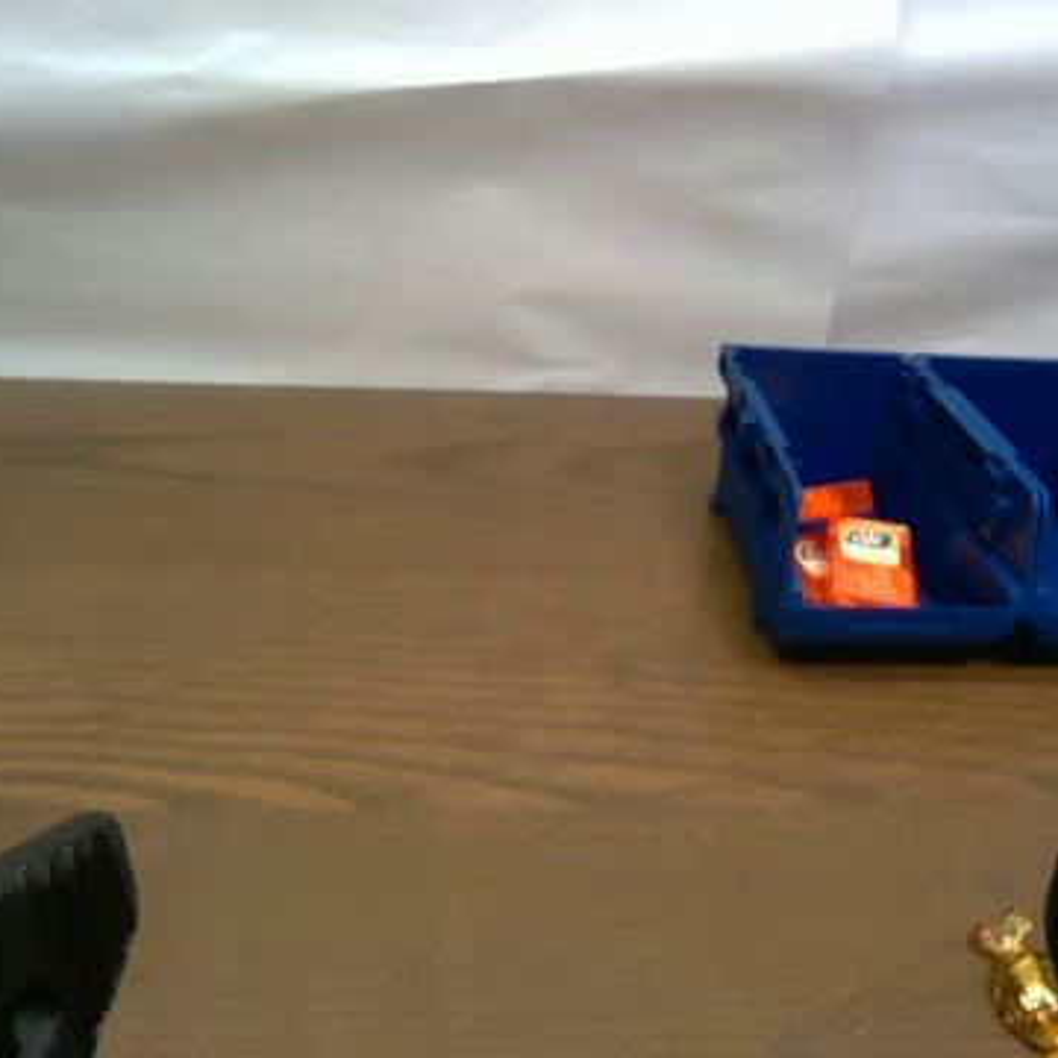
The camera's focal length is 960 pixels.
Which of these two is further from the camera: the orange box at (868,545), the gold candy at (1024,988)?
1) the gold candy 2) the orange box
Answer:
2)
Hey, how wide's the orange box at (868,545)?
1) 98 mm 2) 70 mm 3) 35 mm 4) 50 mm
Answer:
3)
